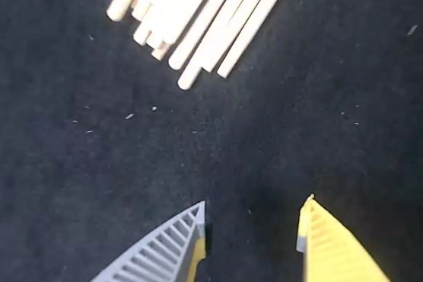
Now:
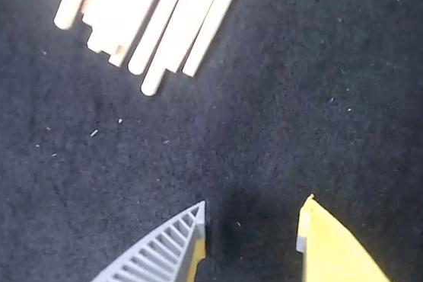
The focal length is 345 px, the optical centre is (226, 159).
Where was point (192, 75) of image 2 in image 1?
[224, 76]
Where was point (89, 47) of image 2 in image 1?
[134, 39]
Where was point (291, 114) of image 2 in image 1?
[307, 121]
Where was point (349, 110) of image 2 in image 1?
[356, 124]
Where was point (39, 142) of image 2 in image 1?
[77, 119]
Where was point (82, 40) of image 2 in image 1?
[129, 32]
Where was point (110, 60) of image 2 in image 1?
[153, 53]
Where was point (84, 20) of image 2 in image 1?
[133, 14]
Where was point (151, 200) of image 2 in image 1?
[175, 182]
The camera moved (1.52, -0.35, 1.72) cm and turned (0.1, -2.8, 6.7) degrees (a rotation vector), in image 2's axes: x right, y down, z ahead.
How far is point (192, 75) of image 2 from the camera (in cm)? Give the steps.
Match in image 1: (224, 76)
Lens distortion: small
Corrected for the turn = (224, 76) rotated by (-0.1, 2.8, -6.7) degrees = (231, 76)
Parallax in x = 231 - 192 = 39 px
Pixels from centre = 231 - 226 = 5 px
Depth = (focal length * move right - pixels from centre * move ahead) / parallax = (345 * 1.52 - 5 * 1.72) / 39 = (524.4 - 8.6) / 39 = 515.8 / 39 = 13.2 cm
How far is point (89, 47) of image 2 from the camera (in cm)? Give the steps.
Match in image 1: (134, 39)
Lens distortion: small
Corrected for the turn = (134, 39) rotated by (-0.1, 2.8, -6.7) degrees = (139, 52)
Parallax in x = 139 - 89 = 50 px
Pixels from centre = 139 - 226 = -87 px
Depth = (focal length * move right - pixels from centre * move ahead) / parallax = (345 * 1.52 - (-87) * 1.72) / 50 = (524.4 - (-149.64)) / 50 = 674.04 / 50 = 13.5 cm
